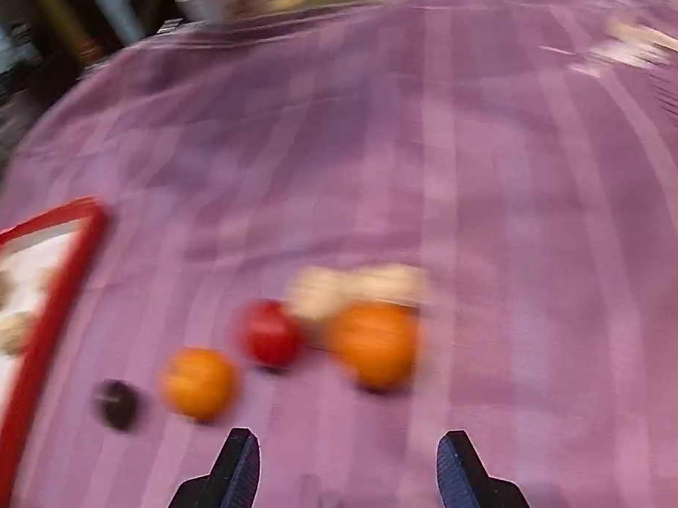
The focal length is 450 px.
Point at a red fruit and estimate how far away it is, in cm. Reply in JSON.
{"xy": [276, 341], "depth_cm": 20.1}
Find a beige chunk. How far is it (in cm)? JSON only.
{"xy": [13, 330], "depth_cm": 28.8}
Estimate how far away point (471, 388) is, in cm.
18.2
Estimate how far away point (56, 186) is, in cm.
39.4
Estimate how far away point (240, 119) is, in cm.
36.8
